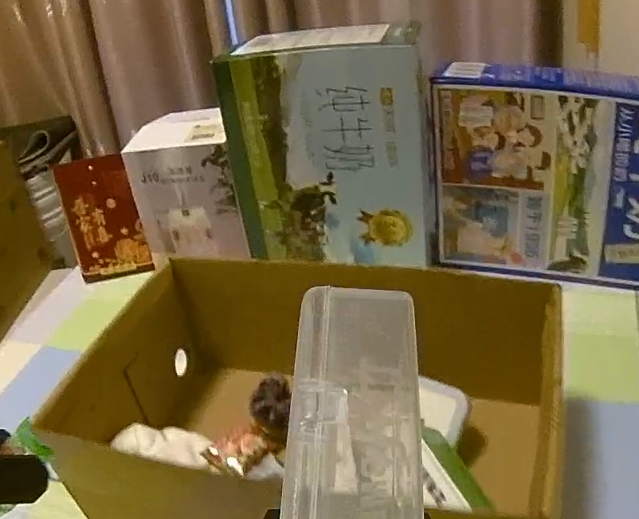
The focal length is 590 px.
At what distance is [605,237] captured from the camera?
60.3cm

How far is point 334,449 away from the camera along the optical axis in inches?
4.36

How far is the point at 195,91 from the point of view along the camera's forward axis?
162.8cm

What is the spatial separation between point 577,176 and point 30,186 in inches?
55.78

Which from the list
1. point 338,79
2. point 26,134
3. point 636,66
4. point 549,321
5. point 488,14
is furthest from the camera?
point 26,134

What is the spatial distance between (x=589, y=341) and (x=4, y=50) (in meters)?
1.95

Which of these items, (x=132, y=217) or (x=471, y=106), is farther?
(x=132, y=217)

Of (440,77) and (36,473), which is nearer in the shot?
(36,473)

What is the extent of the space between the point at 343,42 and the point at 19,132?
1479 mm

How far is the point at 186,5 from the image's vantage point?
1.50 m

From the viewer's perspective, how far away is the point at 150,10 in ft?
5.07

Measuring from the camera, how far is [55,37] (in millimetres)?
1581

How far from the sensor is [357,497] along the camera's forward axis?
0.10m

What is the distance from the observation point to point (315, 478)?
0.11 m

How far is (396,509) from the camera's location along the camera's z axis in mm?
102

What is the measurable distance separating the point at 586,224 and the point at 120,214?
55.3 cm

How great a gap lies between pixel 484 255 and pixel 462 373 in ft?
0.70

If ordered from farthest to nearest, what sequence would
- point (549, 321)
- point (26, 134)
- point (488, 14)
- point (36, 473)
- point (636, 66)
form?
point (26, 134) → point (488, 14) → point (636, 66) → point (549, 321) → point (36, 473)

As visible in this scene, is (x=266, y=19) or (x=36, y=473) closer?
(x=36, y=473)

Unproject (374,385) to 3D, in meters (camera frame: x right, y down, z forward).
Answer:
(0.012, 0.026, 0.122)

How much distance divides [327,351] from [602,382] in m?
0.47

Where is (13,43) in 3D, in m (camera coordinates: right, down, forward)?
(-0.997, -0.762, 1.707)

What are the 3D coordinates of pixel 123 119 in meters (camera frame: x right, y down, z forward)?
(-0.582, -0.439, 1.709)
